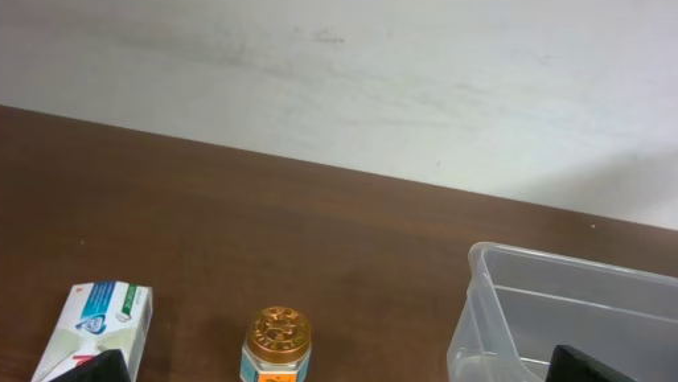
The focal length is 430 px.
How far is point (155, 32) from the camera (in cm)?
54.6
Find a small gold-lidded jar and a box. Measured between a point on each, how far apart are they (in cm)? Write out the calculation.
Small gold-lidded jar: pixel (278, 343), depth: about 25.5 cm
Box: pixel (672, 329), depth: about 31.6 cm
Gap in the image plane: about 28.4 cm
Depth gap = 31.6 - 25.5 = 6.1 cm
Straight-line distance = sqrt(gap in the image plane^2 + depth gap^2) = sqrt(28.4^2 + 6.1^2) = 29.0 cm
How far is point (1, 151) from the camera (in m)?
0.49
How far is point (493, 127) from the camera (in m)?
0.59
